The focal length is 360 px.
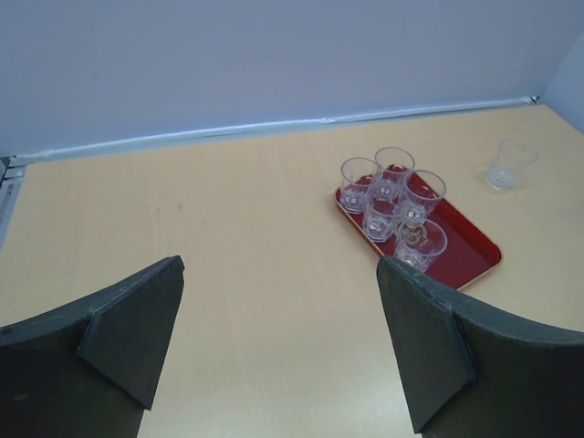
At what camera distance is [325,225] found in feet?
1.84

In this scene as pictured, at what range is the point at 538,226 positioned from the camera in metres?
0.58

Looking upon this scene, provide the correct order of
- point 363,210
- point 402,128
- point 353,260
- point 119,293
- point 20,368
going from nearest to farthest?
point 20,368 < point 119,293 < point 353,260 < point 363,210 < point 402,128

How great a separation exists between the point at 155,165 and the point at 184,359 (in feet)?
1.18

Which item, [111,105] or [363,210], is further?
[111,105]

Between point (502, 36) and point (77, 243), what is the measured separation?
0.86 metres

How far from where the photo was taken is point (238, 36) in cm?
58.5

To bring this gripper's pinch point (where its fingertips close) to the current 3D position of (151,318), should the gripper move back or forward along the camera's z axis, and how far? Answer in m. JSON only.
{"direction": "back", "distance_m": 0.031}

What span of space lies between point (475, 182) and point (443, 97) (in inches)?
9.95

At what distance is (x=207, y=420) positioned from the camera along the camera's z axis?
38.1 centimetres

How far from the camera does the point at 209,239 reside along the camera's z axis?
1.748 ft

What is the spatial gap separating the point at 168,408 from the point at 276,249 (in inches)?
9.57

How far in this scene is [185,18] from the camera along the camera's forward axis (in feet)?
1.78

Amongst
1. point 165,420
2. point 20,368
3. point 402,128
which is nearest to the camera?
point 20,368

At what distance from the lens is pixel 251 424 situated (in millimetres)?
379

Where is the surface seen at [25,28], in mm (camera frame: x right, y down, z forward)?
(-383, -278, 504)

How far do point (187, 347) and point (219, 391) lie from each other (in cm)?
6.6

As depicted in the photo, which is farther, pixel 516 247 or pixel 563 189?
pixel 563 189

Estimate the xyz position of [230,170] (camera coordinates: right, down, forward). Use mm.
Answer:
(-113, -96, 631)

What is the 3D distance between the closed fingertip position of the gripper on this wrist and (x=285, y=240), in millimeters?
389

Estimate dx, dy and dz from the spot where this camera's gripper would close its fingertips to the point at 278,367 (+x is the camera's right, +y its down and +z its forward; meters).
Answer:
(-0.013, 0.152, 0.270)

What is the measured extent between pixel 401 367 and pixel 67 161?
693mm

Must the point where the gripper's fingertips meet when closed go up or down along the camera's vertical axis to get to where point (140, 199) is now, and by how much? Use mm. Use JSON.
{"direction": "up", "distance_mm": 57}

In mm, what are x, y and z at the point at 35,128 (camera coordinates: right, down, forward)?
(-453, -168, 616)

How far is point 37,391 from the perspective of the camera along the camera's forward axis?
6.6 centimetres

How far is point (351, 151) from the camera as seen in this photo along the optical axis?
2.239 feet

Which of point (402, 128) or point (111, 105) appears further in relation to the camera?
point (402, 128)
